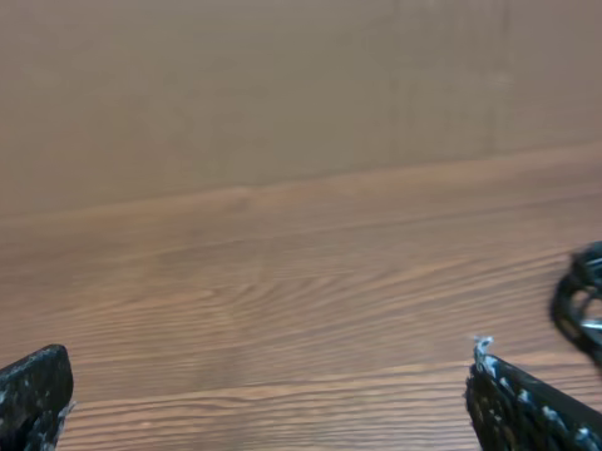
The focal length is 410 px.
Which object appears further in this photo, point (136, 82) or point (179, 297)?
point (136, 82)

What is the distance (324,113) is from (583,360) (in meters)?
0.422

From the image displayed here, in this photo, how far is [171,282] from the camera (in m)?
0.422

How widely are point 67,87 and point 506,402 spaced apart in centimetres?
63.0

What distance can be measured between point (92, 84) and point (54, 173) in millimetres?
156

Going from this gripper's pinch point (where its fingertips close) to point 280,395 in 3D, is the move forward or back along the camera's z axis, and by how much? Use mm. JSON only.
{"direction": "forward", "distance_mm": 195}

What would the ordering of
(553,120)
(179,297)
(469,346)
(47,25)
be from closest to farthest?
(469,346) → (179,297) → (47,25) → (553,120)

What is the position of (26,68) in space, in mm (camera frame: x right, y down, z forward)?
(-374, -215, 528)

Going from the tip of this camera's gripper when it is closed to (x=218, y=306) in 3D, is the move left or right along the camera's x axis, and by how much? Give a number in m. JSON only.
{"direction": "left", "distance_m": 0.071}

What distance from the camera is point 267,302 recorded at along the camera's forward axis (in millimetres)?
380

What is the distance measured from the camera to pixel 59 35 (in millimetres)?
513

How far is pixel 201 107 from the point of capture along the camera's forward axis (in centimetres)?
57.0

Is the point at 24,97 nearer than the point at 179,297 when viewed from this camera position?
No

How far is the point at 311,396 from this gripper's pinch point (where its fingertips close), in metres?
0.212

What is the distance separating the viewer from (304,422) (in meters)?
0.270

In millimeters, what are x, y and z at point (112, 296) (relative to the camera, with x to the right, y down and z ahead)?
(-196, 73, 410)

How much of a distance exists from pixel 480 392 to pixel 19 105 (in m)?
0.667

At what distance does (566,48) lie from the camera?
1.876ft

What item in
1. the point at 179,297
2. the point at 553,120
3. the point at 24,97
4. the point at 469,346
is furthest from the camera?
the point at 553,120

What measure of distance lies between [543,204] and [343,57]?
310 millimetres

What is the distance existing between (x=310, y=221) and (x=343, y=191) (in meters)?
0.091

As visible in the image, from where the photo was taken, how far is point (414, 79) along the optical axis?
0.576 meters

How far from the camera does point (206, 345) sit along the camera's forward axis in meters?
0.339

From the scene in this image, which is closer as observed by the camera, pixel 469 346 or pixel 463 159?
pixel 469 346

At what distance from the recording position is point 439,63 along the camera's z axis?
569 mm

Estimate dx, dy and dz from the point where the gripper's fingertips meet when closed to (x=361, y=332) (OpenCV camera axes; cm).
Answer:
(5.6, 5.4, 24.2)

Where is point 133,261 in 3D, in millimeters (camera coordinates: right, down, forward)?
(-197, 42, 467)
